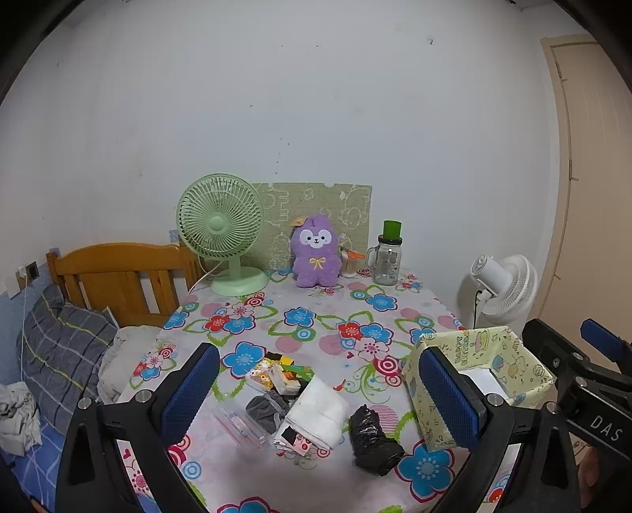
Tell me the width of the purple plush in the real world. [centimetres]
=> 12.1 centimeters
Compare the depth of the grey cloth @ (266, 408) and the purple plush; which is closer to the camera?
=> the grey cloth
Which is at a greater distance from the camera, the white cloth @ (316, 415) or the green fan?
=> the green fan
